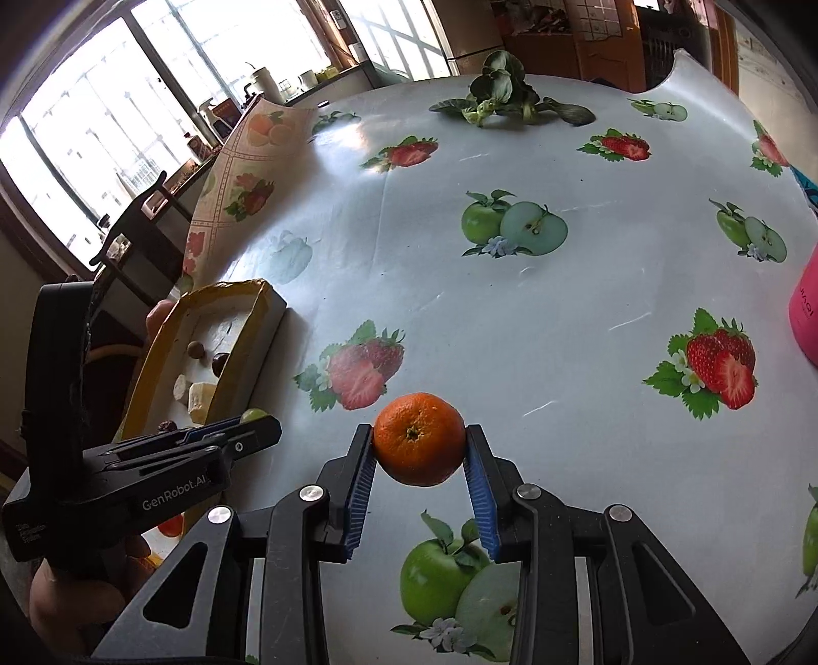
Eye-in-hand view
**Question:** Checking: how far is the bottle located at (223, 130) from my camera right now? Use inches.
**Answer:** About 36.0in

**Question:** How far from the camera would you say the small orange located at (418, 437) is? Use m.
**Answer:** About 0.101m

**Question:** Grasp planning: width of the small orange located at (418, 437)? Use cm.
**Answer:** About 3.2cm

